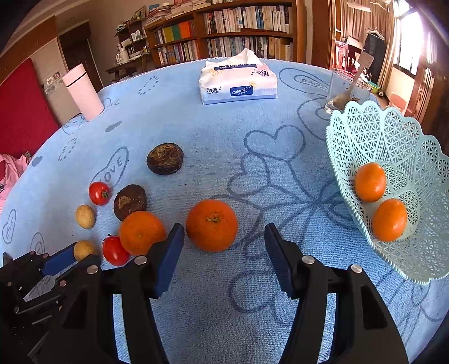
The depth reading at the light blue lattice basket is 154 mm.
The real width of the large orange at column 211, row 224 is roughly 36 mm.
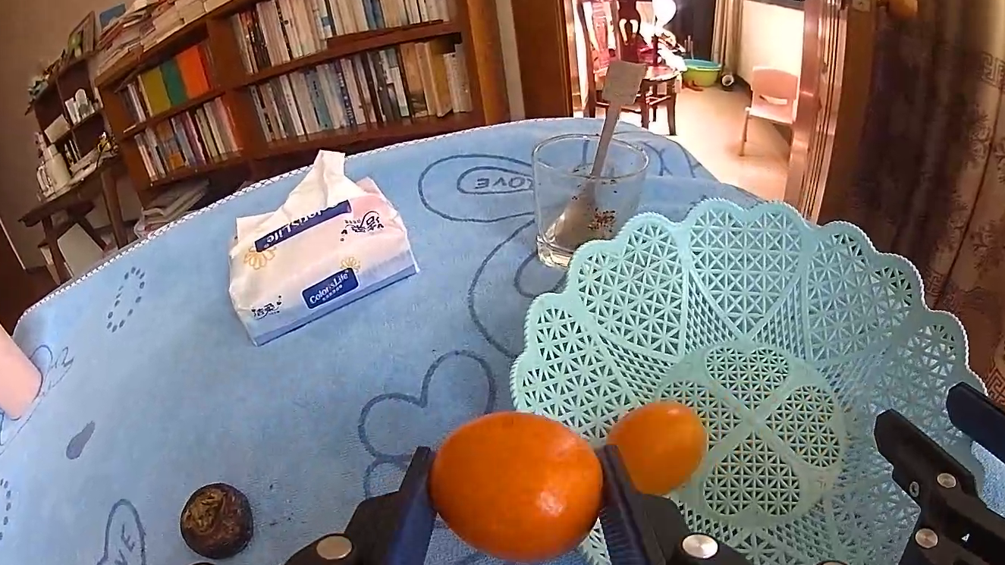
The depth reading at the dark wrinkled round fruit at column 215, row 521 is 177 mm.
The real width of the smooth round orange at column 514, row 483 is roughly 39 mm.
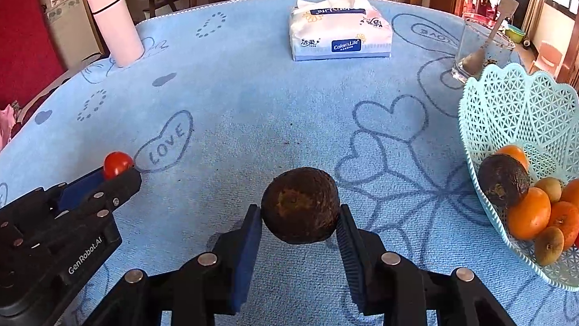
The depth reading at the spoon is 231 mm.
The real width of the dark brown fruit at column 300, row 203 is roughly 37 mm.
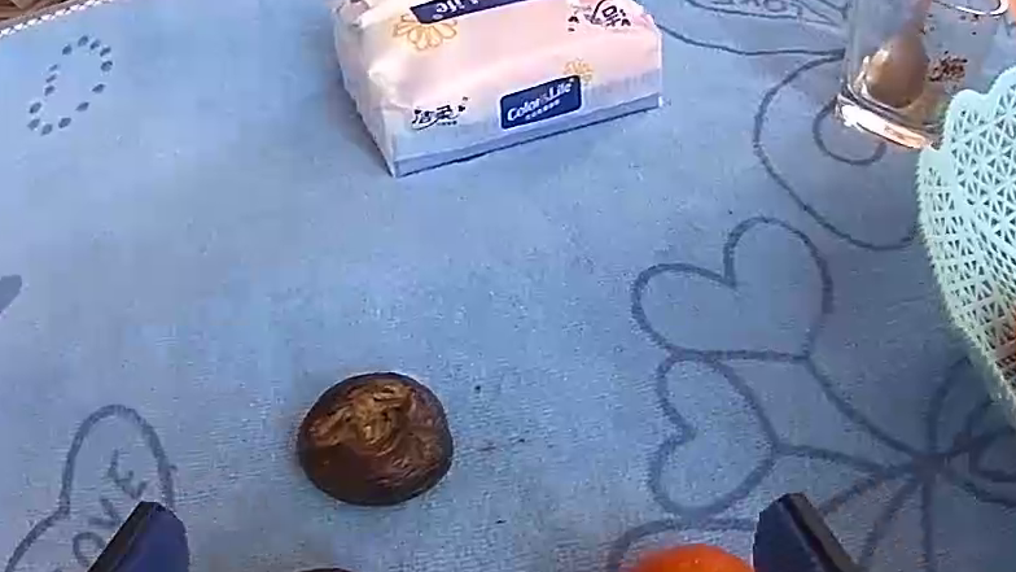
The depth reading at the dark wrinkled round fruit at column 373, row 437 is 208 mm.
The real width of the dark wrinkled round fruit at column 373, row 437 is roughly 42 mm.
